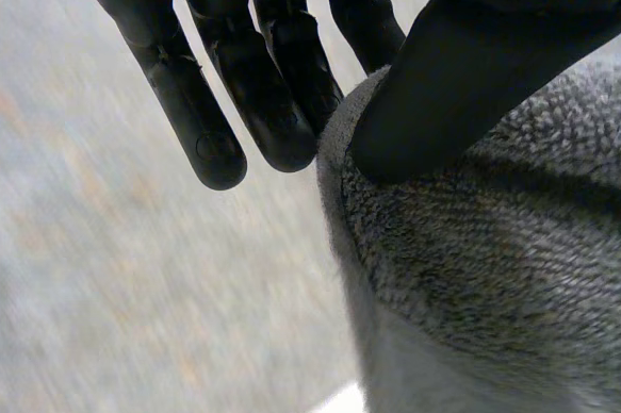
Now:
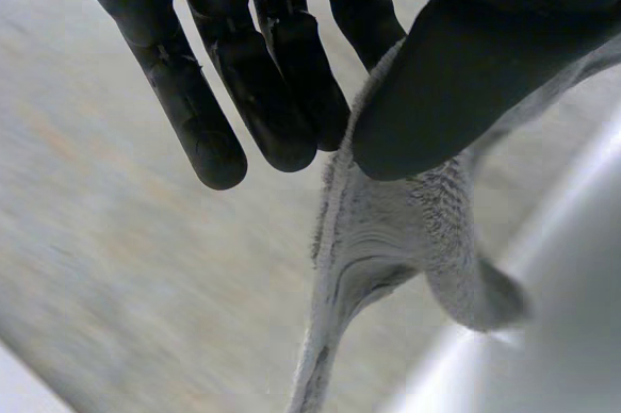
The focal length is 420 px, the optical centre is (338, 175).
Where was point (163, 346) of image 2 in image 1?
[41, 345]
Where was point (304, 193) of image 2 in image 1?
[234, 236]
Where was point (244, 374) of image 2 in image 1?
[114, 393]
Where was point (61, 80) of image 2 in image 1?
[34, 50]
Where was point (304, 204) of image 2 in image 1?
[230, 247]
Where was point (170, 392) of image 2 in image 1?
[31, 394]
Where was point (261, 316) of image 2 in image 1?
[152, 341]
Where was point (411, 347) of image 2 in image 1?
[283, 409]
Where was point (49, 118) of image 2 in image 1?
[7, 83]
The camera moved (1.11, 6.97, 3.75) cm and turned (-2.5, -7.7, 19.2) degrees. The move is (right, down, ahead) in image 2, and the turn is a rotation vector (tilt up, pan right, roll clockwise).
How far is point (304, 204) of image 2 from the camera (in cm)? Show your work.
Match in image 1: (230, 247)
Lens distortion: small
Corrected for the turn = (230, 247) rotated by (2.5, 7.7, -19.2) degrees = (314, 249)
Disparity in y = 249 - 204 = 45 px
Pixels from centre = 249 - 175 = 74 px
Depth = (focal length × move down - pixels from centre × move ahead) / disparity = (420 × 6.97 - 74 × 3.75) / 45 = (2927.4 - 277.5) / 45 = 2649.9 / 45 = 58.9 cm
